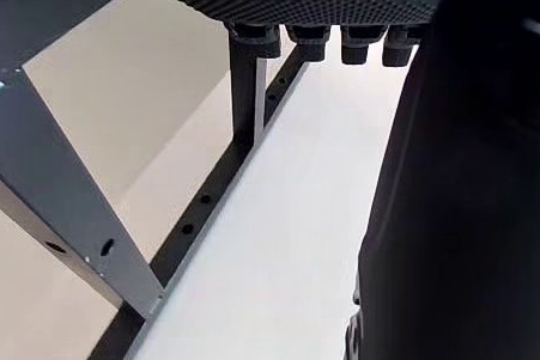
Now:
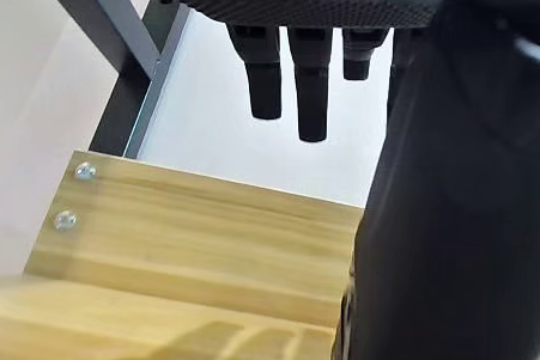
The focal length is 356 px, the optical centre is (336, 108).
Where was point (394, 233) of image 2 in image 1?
on the gripper
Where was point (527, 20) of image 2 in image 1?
on the gripper
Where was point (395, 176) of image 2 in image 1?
on the gripper
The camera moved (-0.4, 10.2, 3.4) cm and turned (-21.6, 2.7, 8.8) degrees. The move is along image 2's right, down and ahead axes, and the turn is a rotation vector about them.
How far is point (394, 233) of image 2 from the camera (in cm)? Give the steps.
Match in image 1: it moves with the camera, so can't triangulate
Depth by eye ≈ 6.1 cm
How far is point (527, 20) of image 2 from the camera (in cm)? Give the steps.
Match in image 1: it moves with the camera, so can't triangulate
Depth by eye ≈ 5.0 cm
